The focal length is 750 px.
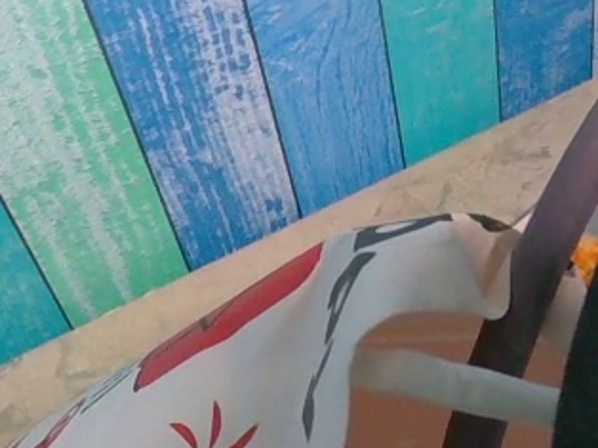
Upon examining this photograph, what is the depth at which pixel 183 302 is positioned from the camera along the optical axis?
50.7 centimetres

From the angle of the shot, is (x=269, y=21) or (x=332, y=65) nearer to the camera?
(x=269, y=21)

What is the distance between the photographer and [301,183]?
565 mm

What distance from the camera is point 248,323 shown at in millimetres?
135

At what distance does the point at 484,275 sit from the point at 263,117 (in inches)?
17.18

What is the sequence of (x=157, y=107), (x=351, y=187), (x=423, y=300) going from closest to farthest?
(x=423, y=300) < (x=157, y=107) < (x=351, y=187)

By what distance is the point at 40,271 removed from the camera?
0.499 m

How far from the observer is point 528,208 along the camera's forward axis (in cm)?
51.1

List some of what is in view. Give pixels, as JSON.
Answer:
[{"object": "white cord handle", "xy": [454, 391]}]

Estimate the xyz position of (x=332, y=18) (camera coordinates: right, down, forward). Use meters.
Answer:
(0.022, -0.138, 0.522)

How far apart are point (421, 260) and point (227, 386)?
46mm

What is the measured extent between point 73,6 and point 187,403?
36.5 cm

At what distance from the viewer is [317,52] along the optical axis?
1.729 ft

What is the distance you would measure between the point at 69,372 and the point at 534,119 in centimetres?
39.9

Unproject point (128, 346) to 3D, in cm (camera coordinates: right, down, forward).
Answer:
(-11.2, 8.0, 48.2)

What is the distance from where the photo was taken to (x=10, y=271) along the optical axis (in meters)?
0.489

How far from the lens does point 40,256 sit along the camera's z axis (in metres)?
0.495

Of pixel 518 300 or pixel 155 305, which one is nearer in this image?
pixel 518 300
